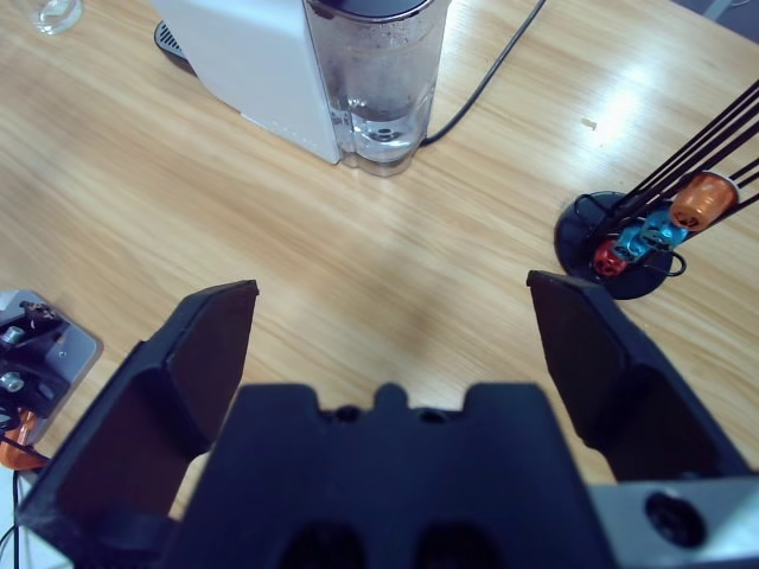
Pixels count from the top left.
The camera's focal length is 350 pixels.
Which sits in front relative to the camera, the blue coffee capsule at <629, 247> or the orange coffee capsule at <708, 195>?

the orange coffee capsule

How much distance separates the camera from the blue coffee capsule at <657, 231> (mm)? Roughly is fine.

245mm

